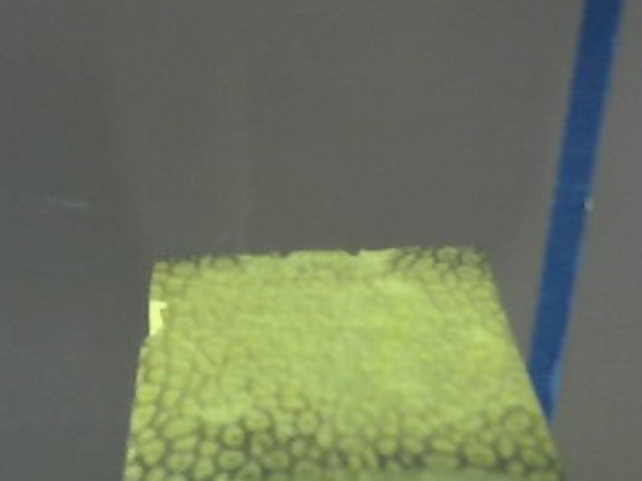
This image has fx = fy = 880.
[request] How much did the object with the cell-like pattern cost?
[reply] Can't tell from the photo
[request] does the camera sit more than 20 centimeters from the yellow block at <337, 453>
Reply YES or NO.
[reply] NO
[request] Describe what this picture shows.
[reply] A yellow-green, block-like object with a pebbly, cell-like pattern is seen against a plain grey surface, with a strip of blue tape on the right.
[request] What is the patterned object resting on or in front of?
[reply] A plain grey surface
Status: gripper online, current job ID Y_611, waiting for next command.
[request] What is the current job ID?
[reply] The current job ID is Y_611.
[request] What is the distance between the camera and the surface at <316, 226> (cm)? Roughly is fine.
[reply] 24 centimeters
[request] From the camera's point of view, is the surface at <4, 371> more than 50 centimeters away? Reply YES or NO.
[reply] NO
[request] Which is nearer in depth, the surface at <171, 428> or the surface at <33, 65>?
[reply] The surface at <171, 428>
